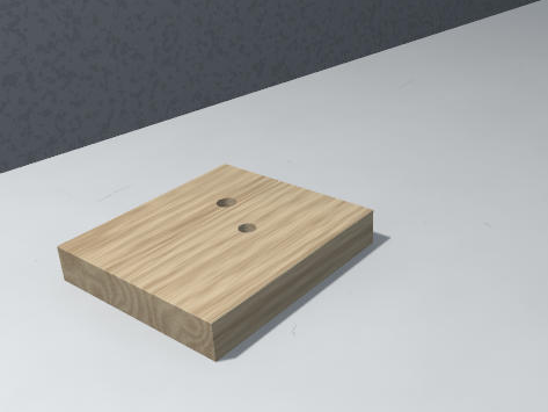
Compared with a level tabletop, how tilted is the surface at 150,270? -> ~0°.
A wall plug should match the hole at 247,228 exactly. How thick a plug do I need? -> ~1cm.
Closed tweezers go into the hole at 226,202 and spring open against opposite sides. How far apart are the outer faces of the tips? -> ~1cm.
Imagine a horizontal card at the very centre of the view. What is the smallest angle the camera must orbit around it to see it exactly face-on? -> ~63°.
